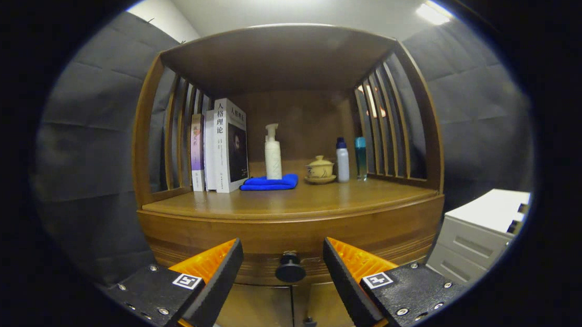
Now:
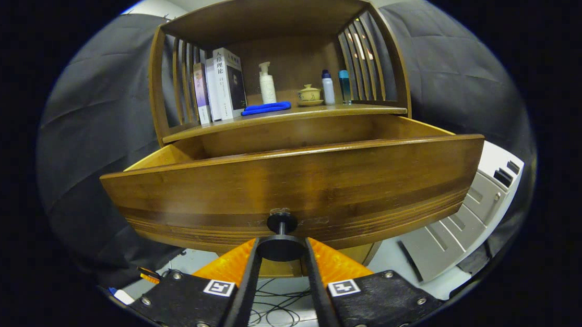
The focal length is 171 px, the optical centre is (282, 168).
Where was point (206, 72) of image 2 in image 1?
[205, 127]
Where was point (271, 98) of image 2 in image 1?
[276, 171]
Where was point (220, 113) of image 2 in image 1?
[215, 183]
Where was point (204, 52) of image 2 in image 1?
[207, 99]
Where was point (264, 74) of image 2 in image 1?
[270, 139]
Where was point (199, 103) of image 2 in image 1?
[193, 165]
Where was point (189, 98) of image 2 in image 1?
[183, 157]
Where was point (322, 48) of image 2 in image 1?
[337, 107]
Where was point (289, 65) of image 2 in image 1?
[300, 126]
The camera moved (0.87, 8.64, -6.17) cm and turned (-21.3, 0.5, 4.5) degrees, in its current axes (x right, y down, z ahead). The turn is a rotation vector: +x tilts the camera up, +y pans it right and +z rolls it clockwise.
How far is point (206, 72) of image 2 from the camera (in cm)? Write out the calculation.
Same point in image 1: (205, 127)
Lens distortion: too large to triangulate
Depth ~ 38.1 cm
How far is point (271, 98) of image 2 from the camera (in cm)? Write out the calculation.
Same point in image 1: (276, 171)
Lens distortion: too large to triangulate
Depth ~ 48.5 cm
